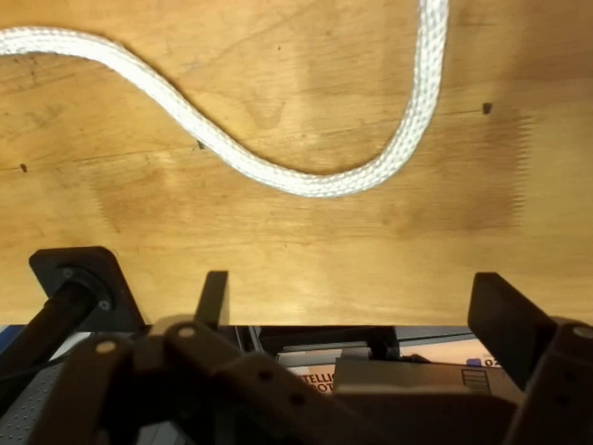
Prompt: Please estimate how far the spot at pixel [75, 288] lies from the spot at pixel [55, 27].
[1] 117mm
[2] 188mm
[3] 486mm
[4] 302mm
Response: [2]

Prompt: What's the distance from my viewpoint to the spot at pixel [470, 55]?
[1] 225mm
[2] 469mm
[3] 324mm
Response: [1]

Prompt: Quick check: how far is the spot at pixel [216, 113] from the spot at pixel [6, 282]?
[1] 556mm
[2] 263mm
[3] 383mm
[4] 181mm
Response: [2]

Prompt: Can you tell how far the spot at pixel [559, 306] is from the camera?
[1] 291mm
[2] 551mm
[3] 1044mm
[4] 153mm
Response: [1]

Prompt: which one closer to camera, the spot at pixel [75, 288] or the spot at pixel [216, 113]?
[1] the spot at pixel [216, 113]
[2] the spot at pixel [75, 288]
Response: [1]

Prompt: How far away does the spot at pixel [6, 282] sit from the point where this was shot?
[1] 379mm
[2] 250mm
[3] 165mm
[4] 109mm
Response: [1]

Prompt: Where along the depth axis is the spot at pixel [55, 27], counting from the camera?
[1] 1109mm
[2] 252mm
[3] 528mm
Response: [2]

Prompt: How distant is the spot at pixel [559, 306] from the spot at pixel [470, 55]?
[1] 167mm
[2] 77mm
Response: [1]

